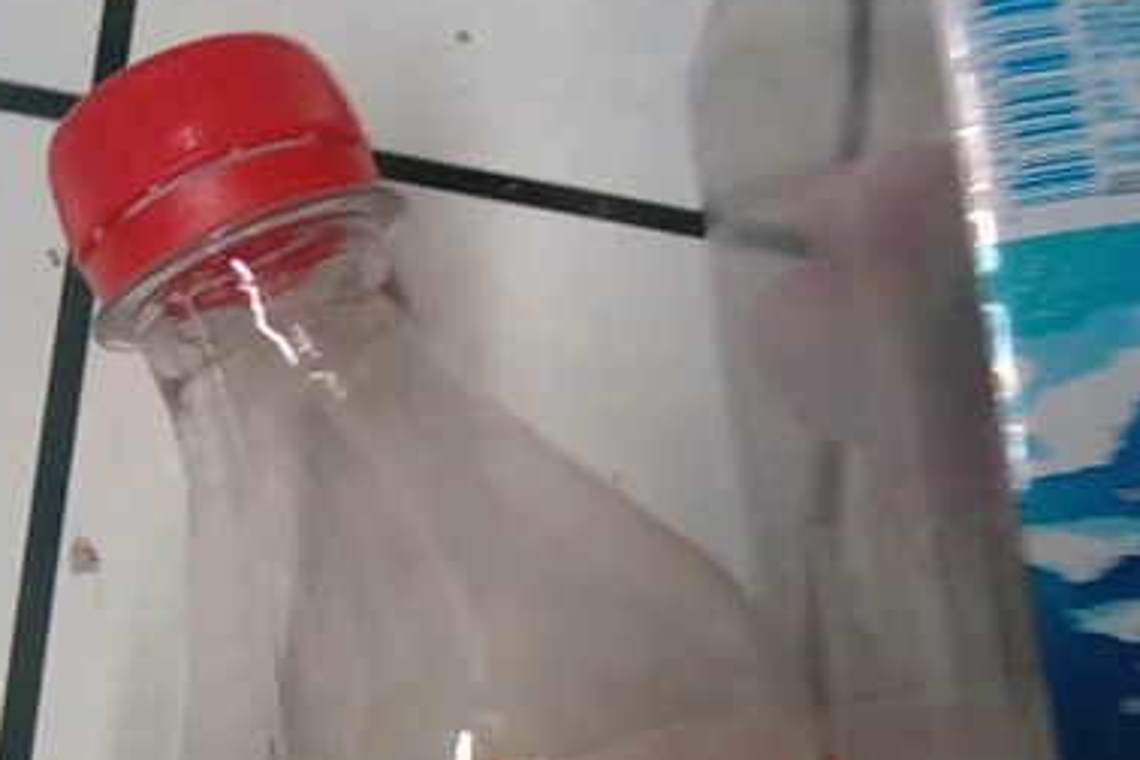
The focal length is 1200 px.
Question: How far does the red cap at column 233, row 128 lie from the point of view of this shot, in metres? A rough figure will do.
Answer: 0.10 metres

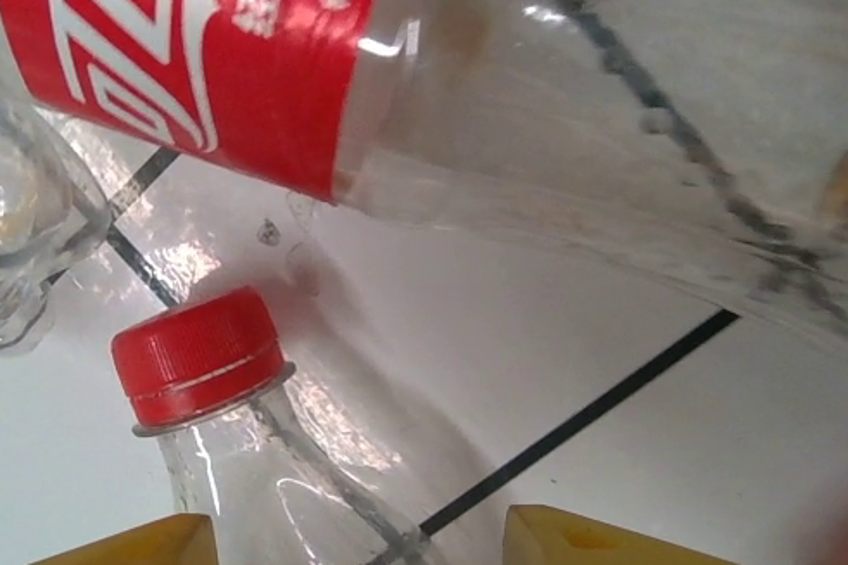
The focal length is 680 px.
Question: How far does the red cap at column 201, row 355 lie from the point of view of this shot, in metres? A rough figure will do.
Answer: 0.12 metres

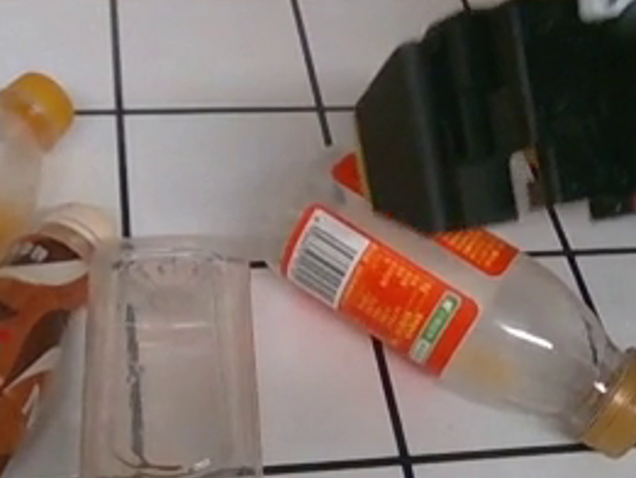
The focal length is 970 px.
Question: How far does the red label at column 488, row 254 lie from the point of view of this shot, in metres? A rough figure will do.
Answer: 0.35 metres

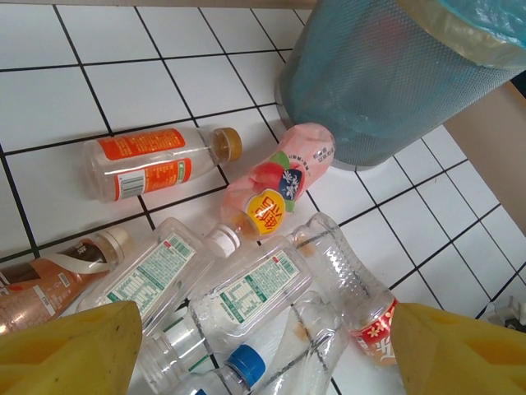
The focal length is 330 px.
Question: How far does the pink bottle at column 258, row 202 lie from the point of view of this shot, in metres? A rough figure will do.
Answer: 0.31 metres

